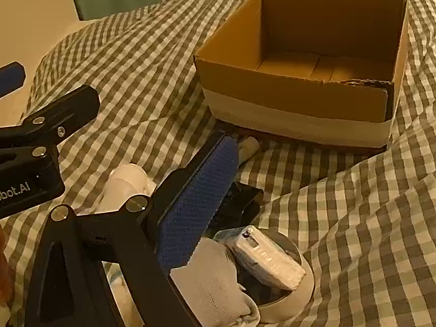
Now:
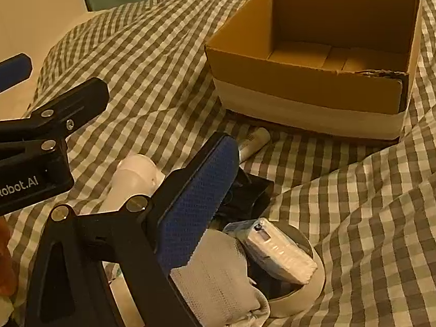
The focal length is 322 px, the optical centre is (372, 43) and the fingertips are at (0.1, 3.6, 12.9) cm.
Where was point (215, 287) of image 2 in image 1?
[206, 293]
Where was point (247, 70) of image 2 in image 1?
[236, 80]
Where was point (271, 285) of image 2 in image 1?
[261, 291]
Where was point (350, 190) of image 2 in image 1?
[338, 197]
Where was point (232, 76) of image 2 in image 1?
[221, 86]
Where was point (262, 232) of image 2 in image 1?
[251, 239]
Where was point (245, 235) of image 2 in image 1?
[233, 242]
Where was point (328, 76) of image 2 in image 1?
[315, 85]
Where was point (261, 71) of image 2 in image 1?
[249, 81]
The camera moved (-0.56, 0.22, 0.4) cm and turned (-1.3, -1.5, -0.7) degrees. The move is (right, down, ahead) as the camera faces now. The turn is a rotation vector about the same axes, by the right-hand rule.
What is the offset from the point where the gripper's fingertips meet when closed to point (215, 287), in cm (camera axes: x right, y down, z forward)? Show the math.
In image 1: (206, 293)
Lens distortion: too large to triangulate
Estimated depth ≈ 13.2 cm
Right of the camera ≈ -9.3 cm
Down from the camera ≈ 14.4 cm
From the fingertips = (right, down, depth) - fingertips = (-9.3, 14.4, 13.2) - (0.1, 3.6, 12.9) = (-9.4, 10.8, 0.3) cm
Would closing now pinch that exact spot? no
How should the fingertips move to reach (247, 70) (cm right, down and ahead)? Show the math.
In image 1: (236, 80)
Lens distortion: too large to triangulate
Estimated depth ≈ 30.7 cm
Right of the camera ≈ -12.6 cm
Down from the camera ≈ 2.6 cm
From the fingertips = (right, down, depth) - fingertips = (-12.6, 2.6, 30.7) - (0.1, 3.6, 12.9) = (-12.7, -1.0, 17.8) cm
Would closing now pinch that exact spot? no
